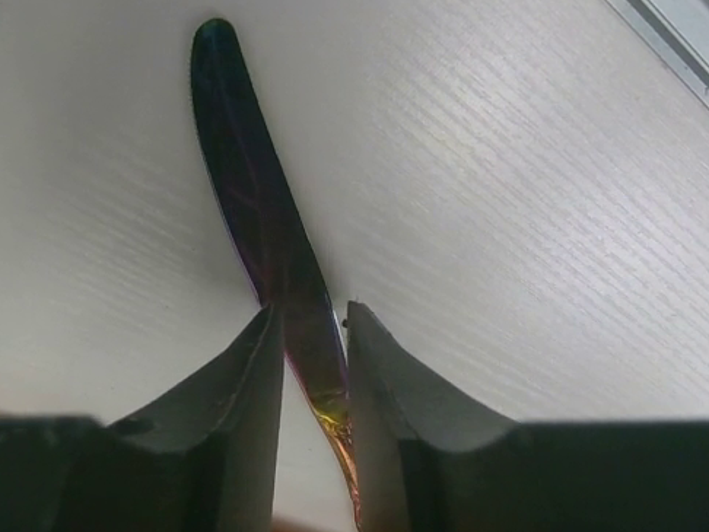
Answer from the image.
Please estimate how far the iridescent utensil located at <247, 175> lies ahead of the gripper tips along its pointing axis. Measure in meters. 0.015 m
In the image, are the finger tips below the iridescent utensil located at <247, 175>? yes
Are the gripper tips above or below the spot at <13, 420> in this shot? above
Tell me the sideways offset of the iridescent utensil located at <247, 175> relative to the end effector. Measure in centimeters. 1.5 cm to the left
